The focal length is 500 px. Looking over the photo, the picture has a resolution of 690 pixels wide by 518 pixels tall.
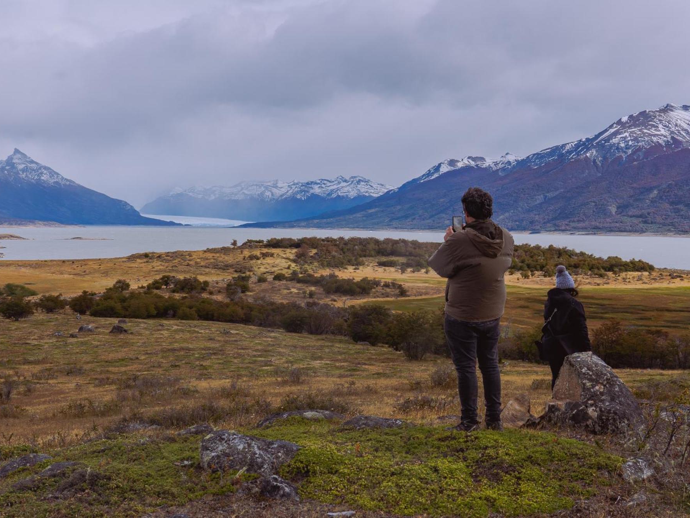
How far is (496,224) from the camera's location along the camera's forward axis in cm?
454

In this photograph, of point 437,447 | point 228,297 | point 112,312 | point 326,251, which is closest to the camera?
point 437,447

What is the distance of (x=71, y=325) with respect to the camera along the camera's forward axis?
937 inches

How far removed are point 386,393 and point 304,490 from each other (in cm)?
780

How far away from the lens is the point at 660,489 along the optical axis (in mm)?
3739

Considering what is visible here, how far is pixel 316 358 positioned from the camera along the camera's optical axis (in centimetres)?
1875

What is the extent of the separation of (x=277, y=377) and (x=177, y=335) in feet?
33.1

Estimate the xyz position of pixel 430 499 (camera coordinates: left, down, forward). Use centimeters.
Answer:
(-62, 172, 357)

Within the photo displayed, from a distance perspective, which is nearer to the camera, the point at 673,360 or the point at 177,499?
the point at 177,499

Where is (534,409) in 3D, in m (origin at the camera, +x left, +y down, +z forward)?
(-3.15, 2.50, 8.21)

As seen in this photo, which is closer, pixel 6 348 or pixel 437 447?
pixel 437 447

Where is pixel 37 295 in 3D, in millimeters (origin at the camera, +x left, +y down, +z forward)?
(20987, 2475, 34769)

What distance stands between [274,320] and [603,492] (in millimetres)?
25337

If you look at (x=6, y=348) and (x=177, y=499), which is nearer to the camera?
(x=177, y=499)

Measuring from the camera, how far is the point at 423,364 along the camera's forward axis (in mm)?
18225

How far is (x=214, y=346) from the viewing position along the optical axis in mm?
20195

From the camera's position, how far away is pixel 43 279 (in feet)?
149

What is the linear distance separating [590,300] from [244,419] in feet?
93.8

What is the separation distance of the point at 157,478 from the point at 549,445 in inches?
129

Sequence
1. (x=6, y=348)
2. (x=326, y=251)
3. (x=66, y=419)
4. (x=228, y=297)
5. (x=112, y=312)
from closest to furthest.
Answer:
(x=66, y=419) < (x=6, y=348) < (x=112, y=312) < (x=228, y=297) < (x=326, y=251)

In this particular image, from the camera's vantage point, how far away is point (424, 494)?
361 cm

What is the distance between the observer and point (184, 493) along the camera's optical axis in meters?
3.76

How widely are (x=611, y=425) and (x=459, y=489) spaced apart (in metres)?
2.27
